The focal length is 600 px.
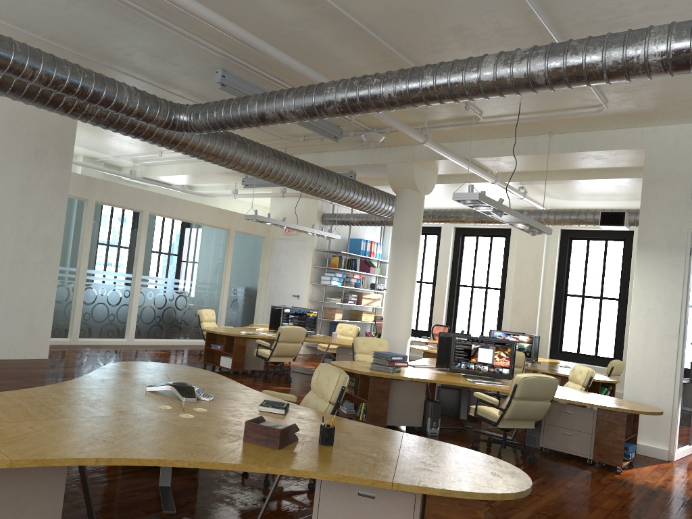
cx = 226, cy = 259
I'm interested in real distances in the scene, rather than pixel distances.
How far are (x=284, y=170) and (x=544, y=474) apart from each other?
5.41 meters

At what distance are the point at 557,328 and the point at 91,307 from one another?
1152 cm

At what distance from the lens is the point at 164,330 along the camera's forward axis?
1429cm

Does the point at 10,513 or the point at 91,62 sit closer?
the point at 10,513

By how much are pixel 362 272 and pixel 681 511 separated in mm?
11606

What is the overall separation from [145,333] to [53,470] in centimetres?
1077

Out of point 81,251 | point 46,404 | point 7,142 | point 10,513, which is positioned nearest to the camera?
point 10,513

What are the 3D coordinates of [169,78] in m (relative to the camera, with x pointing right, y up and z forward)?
(-0.80, 2.58, 8.53)

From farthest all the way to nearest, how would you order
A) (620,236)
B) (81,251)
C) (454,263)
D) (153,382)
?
1. (454,263)
2. (620,236)
3. (81,251)
4. (153,382)

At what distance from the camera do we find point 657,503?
5.76 metres

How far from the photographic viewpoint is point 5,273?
9.61m

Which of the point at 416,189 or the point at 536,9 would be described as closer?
the point at 536,9

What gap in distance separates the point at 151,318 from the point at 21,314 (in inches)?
176

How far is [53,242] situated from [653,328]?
29.5 ft

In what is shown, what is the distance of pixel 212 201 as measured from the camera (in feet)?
63.0

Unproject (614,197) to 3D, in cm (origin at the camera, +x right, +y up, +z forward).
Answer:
(848, 135, 1308)

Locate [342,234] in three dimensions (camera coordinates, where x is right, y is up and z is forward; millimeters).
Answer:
(3264, 690, 16765)

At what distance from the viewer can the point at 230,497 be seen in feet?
15.2

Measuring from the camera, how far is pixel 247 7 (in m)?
6.09

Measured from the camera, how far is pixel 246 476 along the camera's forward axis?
17.0 feet

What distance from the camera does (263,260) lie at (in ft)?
54.8

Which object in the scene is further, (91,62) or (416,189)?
(416,189)

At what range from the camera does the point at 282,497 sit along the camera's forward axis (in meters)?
4.75
